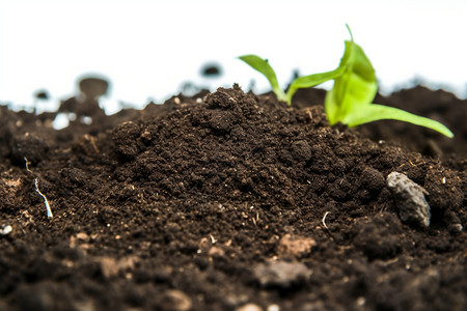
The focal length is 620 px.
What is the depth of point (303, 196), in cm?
16.4
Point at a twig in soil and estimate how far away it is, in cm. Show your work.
Pixel: (38, 191)
Edge pixels: (24, 158), (51, 217)
Apparent size = √((51 - 24)² + (217 - 158)²) = 65 px
Physical size ≈ 1.7 cm
Distance from the camera = focal length · physical size / apparent size = 620 · 1.7 / 65 = 16.2 cm
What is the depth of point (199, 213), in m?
0.154
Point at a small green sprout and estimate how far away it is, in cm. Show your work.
Pixel: (347, 91)
Edge pixels: (241, 56), (452, 135)
Apparent size = √((452 - 241)² + (135 - 56)²) = 225 px
Physical size ≈ 7.1 cm
Distance from the camera = focal length · physical size / apparent size = 620 · 7.1 / 225 = 19.6 cm
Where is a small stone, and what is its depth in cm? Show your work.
Pixel: (281, 274)
Edge pixels: (253, 274), (310, 273)
Apparent size = √((310 - 253)² + (274 - 273)²) = 57 px
Physical size ≈ 1.2 cm
Distance from the camera = focal length · physical size / apparent size = 620 · 1.2 / 57 = 13.1 cm
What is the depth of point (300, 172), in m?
0.169
